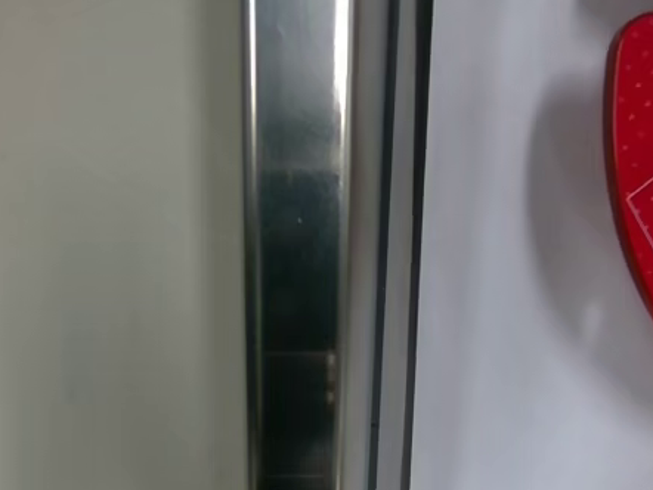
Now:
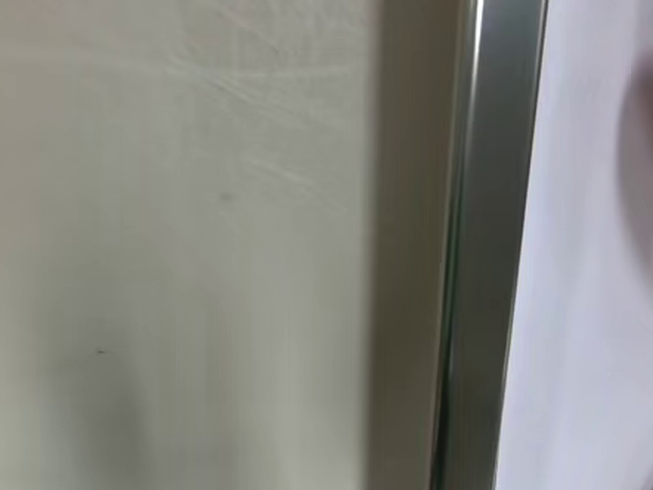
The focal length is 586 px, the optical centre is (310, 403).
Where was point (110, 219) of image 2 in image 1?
out of view
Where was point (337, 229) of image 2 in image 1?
out of view
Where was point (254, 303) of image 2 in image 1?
out of view
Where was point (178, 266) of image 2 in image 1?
out of view
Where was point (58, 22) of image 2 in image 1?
out of view
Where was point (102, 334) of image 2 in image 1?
out of view
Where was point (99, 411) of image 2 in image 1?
out of view
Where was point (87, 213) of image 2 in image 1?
out of view
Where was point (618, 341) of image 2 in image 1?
out of view
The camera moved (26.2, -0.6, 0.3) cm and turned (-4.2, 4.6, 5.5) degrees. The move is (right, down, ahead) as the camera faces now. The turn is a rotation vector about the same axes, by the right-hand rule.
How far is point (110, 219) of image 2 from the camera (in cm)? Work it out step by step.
In image 1: out of view, so can't triangulate
Estimated depth ≈ 10.8 cm
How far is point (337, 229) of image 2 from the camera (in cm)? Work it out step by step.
In image 1: out of view, so can't triangulate
Estimated depth ≈ 11.4 cm
